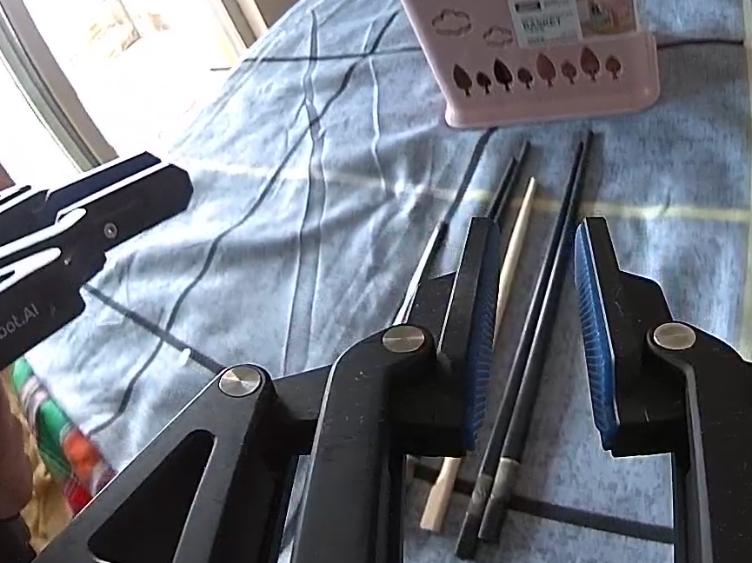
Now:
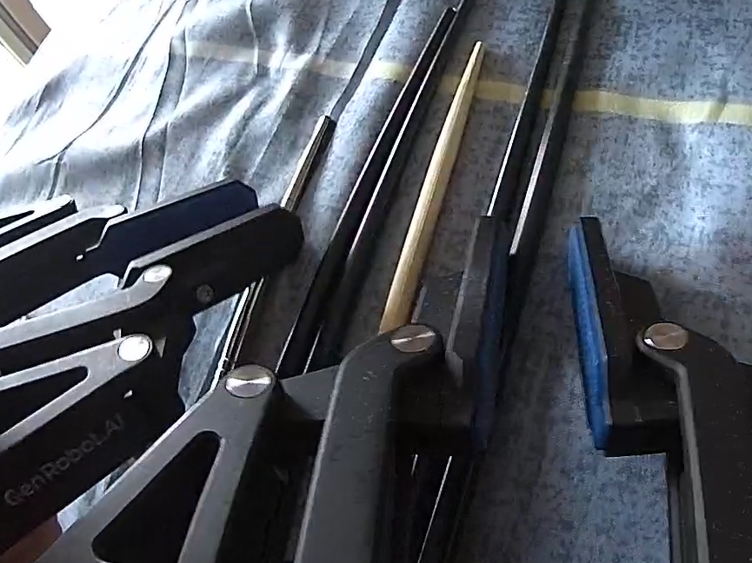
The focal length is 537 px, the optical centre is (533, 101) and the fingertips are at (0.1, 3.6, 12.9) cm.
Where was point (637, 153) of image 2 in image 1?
[620, 234]
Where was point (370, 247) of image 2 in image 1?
[476, 292]
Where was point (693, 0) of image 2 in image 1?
[654, 151]
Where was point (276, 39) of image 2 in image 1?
[397, 174]
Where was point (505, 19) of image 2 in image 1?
[547, 165]
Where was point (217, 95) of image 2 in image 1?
[357, 207]
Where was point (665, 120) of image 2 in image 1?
[636, 217]
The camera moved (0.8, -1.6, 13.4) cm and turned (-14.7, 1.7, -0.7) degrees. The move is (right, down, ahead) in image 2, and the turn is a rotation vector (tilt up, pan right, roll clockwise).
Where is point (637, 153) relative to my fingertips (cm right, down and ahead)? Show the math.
In image 1: (620, 234)
Lens distortion: too large to triangulate
Estimated depth ≈ 14.0 cm
Right of the camera = (x - centre x) · depth / focal length = (637 - 533) · 14.0 / 537 = 2.7 cm
Down from the camera = (y - centre y) · depth / focal length = (153 - 101) · 14.0 / 537 = 1.4 cm
From the fingertips = (right, down, depth) - fingertips = (2.7, 1.4, 14.0) - (0.1, 3.6, 12.9) = (2.6, -2.2, 1.1) cm
Between the fingers? no
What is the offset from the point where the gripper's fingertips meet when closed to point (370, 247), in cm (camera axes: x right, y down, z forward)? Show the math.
In image 1: (476, 292)
Lens distortion: small
Without the rotation = (476, 292) rotated by (14.7, -1.7, 0.7) degrees = (462, 146)
Parallax in y = 146 - 247 = -101 px
Pixels from centre = 146 - 101 = 45 px
Depth = (focal length · move down - pixels from centre · move ahead) / parallax = (537 · (-1.6) - 45 · 13.4) / (-101) = (-859.2 - 603) / (-101) = -1462.2 / (-101) = 14.5 cm
Right of the camera ≈ -4.7 cm
Down from the camera ≈ 4.2 cm
From the fingertips = (right, down, depth) - fingertips = (-4.7, 4.2, 14.5) - (0.1, 3.6, 12.9) = (-4.8, 0.6, 1.6) cm
Between the fingers? maybe
